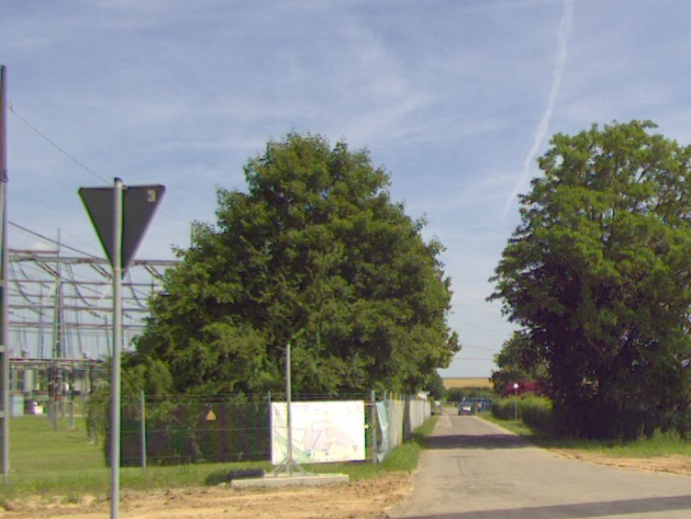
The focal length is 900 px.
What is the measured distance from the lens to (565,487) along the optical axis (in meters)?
16.2

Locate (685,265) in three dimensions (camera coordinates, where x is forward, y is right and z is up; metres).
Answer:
(38.22, 14.86, -0.09)

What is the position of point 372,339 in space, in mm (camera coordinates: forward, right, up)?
(35737, 1048, -2978)

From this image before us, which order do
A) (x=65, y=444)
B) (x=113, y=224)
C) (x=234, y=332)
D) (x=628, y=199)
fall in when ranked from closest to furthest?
1. (x=113, y=224)
2. (x=234, y=332)
3. (x=628, y=199)
4. (x=65, y=444)

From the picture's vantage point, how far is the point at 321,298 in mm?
35804

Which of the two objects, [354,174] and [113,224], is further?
[354,174]

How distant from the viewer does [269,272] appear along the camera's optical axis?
36855mm

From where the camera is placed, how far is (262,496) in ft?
51.8

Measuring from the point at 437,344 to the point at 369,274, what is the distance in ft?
131

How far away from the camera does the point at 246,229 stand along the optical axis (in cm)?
3988

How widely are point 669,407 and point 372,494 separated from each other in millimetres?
28835

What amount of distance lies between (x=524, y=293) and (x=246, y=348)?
45.8ft

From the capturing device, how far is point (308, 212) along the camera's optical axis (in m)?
41.8

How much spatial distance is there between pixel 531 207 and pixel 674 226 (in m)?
9.18

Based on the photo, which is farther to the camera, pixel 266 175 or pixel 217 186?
pixel 217 186

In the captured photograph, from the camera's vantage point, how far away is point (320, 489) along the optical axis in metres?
17.0

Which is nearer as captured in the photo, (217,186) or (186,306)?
(186,306)

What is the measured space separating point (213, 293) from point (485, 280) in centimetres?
1372

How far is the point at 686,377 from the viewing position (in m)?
37.3

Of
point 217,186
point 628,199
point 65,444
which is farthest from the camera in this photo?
point 65,444

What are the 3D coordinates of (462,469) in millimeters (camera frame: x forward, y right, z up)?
(20732, 2675, -4710)

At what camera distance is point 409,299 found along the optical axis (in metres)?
38.8

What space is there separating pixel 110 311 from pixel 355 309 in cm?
2760
